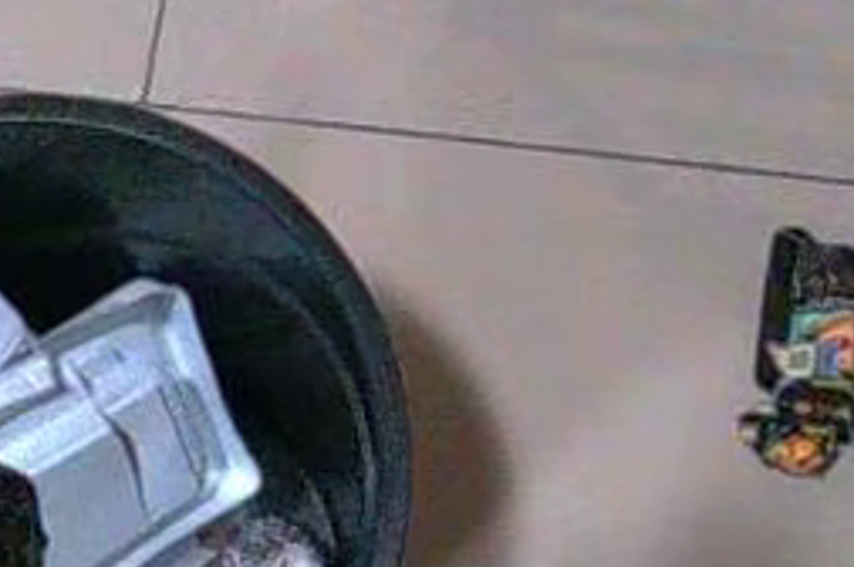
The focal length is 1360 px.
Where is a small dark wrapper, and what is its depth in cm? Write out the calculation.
Position in the image: (805, 349)
Edges: (790, 475), (830, 246)
Size in pixels = √((830 − 790)² + (475 − 246)²) = 232 px
True size ≈ 12.0 cm
Distance from the camera = focal length × true size ÷ size in pixels = 1360 × 12.0 ÷ 232 = 70.3 cm
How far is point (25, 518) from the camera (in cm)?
9.8
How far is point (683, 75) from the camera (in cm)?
71.6
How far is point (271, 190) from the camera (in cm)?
45.0
